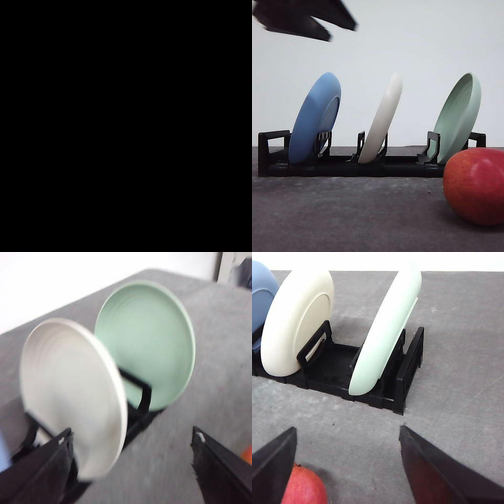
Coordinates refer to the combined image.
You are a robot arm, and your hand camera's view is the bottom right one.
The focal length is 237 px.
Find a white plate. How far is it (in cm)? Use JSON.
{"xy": [298, 323], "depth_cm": 33.5}
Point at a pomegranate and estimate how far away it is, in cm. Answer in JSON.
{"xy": [303, 487], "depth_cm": 24.4}
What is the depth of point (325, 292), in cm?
37.3
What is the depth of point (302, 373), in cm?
41.0
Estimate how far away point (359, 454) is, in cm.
32.7
